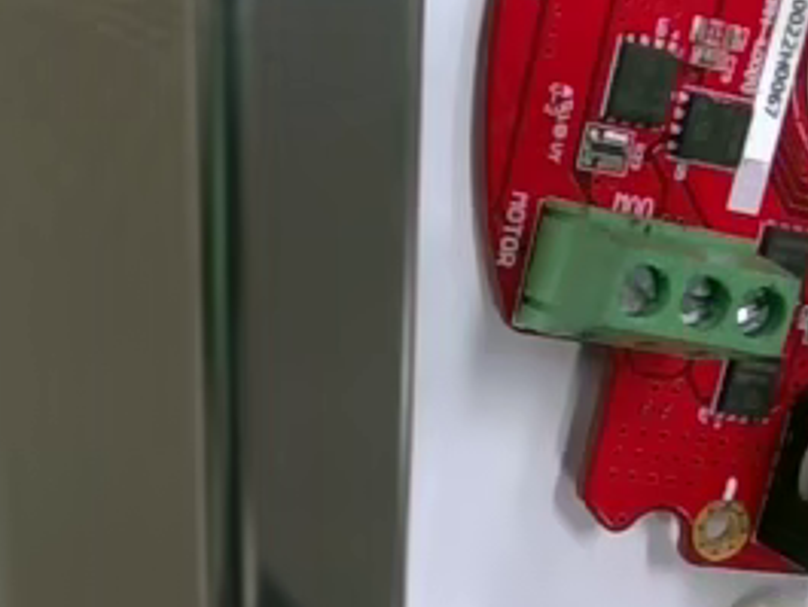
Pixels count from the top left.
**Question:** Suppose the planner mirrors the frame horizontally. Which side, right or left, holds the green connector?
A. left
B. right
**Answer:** A

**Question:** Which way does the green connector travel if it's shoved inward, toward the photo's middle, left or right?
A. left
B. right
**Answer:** A

